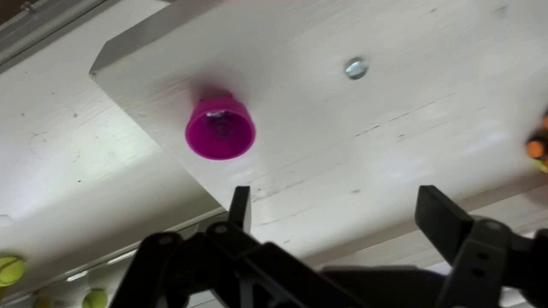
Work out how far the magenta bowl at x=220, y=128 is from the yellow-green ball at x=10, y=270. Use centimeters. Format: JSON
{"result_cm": 75.0}
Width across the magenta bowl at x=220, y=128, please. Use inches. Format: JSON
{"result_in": 2.1}
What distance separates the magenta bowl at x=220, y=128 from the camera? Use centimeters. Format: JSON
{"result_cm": 27.6}
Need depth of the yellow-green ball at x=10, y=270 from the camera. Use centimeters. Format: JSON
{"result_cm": 70.7}
